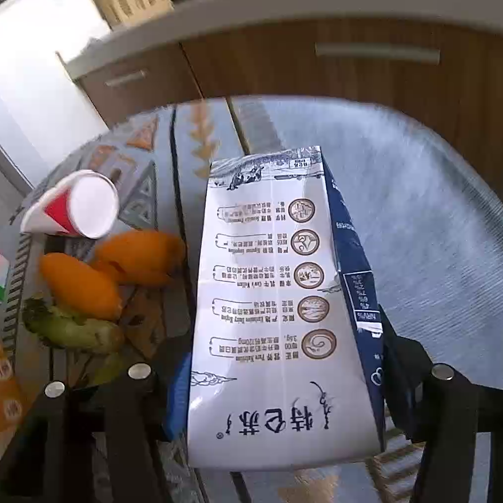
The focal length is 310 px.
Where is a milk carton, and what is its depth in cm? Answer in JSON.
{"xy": [279, 313], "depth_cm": 9.6}
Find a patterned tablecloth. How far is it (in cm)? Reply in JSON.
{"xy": [443, 238], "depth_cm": 15.8}
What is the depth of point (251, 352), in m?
0.089
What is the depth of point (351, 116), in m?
0.227
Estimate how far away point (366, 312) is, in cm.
9.7
